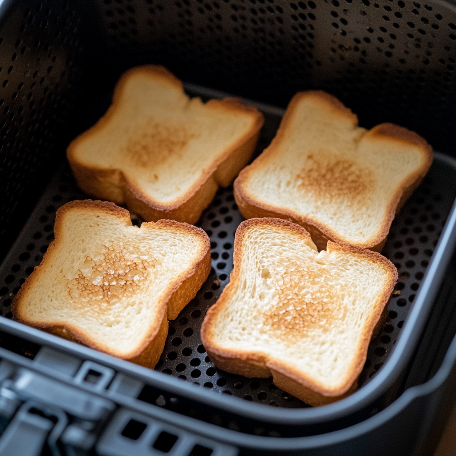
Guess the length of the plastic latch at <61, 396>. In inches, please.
Around 1.8in, longest side.
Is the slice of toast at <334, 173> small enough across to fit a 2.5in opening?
No
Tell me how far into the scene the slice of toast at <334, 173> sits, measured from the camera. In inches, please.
Maybe 22.5in.
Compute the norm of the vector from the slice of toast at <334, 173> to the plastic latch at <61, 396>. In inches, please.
About 9.4in, straight-line.
